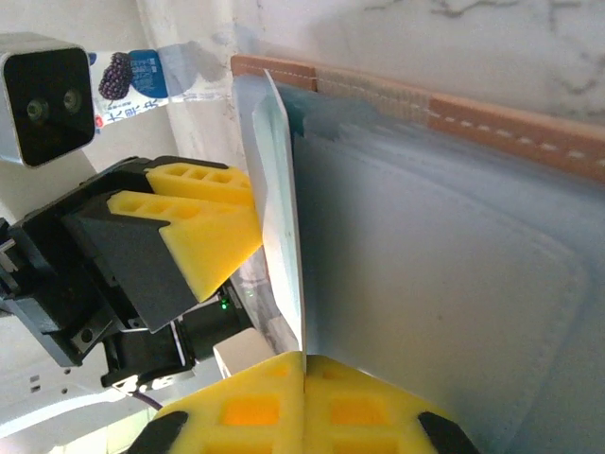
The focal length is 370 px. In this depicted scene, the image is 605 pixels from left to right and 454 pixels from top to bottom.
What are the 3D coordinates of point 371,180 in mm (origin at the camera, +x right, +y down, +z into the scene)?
(14, -10, 74)

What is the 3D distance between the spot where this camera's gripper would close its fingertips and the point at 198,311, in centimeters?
36.9

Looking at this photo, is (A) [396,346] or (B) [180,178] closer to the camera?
(A) [396,346]

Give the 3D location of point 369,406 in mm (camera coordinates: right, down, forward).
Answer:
(13, 33, 70)

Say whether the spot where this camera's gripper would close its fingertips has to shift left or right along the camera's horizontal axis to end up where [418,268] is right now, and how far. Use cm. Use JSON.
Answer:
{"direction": "right", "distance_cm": 2.2}

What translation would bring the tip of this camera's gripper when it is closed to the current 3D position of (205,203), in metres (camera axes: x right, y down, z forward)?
(-0.041, -0.047, 0.061)

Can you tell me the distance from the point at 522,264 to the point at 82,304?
0.167m

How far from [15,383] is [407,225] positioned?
45.4 centimetres

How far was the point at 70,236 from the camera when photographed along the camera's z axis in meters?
0.153

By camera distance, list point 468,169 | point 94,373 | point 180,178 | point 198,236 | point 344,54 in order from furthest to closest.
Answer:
1. point 94,373
2. point 180,178
3. point 198,236
4. point 344,54
5. point 468,169

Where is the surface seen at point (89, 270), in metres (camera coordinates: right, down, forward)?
(-0.092, 0.017, 0.160)

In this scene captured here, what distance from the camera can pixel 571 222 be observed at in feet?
0.145

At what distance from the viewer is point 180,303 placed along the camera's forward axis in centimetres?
15.1

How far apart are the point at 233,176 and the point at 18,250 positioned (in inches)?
3.58

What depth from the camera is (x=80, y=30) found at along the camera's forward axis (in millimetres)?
519

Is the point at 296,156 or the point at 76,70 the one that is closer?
the point at 296,156

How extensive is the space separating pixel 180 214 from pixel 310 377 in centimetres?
9.4

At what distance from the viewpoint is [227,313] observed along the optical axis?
1.436 ft

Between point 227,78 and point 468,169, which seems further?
point 227,78

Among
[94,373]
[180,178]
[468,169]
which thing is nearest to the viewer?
[468,169]

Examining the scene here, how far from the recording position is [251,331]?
31.4cm

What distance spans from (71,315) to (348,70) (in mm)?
146

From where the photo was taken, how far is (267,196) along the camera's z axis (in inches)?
4.69

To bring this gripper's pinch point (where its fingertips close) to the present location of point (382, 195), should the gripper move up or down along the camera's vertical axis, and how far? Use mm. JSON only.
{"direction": "up", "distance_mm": 43}

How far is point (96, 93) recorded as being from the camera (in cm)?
40.8

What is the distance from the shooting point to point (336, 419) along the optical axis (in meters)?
0.070

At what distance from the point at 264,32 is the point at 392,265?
8.8 cm
